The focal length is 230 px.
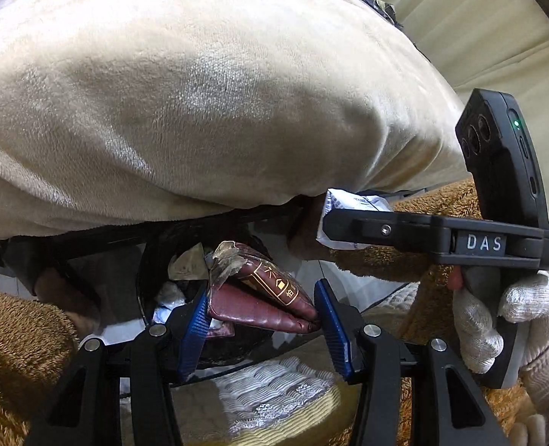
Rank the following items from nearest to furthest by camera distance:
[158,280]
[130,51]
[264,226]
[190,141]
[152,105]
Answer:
[130,51], [152,105], [190,141], [158,280], [264,226]

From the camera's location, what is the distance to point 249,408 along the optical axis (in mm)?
221

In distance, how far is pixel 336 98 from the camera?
5.02 inches

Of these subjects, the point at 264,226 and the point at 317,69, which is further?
the point at 264,226

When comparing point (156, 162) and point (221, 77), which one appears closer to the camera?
point (221, 77)

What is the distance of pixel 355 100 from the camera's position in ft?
0.445

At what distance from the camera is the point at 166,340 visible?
0.066 meters

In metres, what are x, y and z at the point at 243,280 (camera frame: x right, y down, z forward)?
(-0.013, 0.024, 0.097)

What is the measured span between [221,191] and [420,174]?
36.1 cm

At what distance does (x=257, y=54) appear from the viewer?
0.091m

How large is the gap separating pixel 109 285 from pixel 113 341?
0.119 meters

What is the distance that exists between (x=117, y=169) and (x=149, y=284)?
0.998 feet

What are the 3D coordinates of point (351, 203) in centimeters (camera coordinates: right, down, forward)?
(4.7, -1.2, 13.8)

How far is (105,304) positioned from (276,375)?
1.184ft

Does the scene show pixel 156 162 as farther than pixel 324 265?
No

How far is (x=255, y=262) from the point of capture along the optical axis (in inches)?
3.89

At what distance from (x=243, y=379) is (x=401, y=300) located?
428mm

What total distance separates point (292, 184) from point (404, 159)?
0.174m

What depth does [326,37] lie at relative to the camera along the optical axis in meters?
0.125

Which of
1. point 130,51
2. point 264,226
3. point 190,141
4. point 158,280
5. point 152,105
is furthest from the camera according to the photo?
point 264,226

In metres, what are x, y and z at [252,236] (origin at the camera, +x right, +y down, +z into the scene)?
(-0.043, 0.027, 0.458)

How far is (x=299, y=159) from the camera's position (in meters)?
0.173

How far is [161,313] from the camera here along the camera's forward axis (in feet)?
1.250
